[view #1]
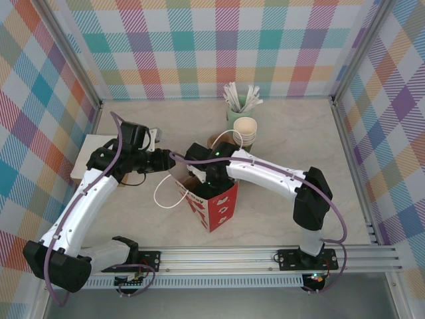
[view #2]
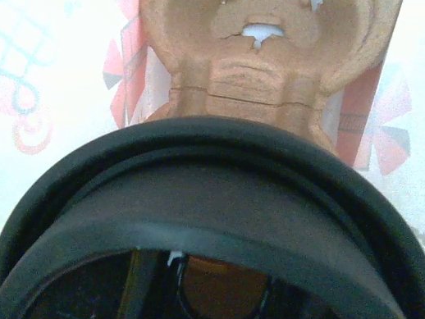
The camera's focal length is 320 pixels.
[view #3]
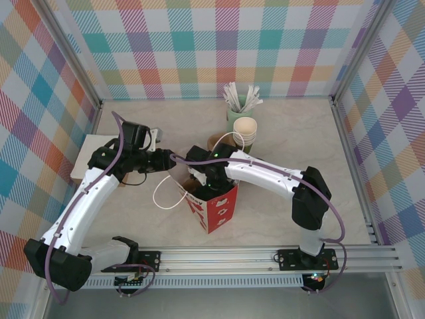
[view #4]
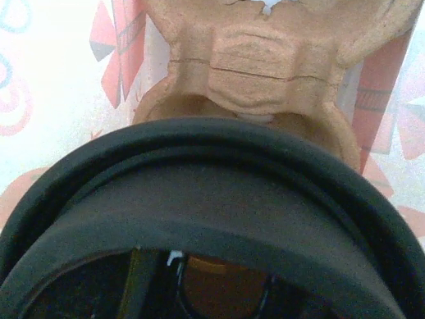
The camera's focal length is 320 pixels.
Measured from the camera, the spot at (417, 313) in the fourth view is 2.5 in away.
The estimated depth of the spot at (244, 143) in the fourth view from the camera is 2.4 in.
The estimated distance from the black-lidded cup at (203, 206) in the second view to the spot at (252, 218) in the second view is 0.3 in.
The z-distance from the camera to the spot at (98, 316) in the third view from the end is 2.7 in.
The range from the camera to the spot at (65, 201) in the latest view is 2.6 in.
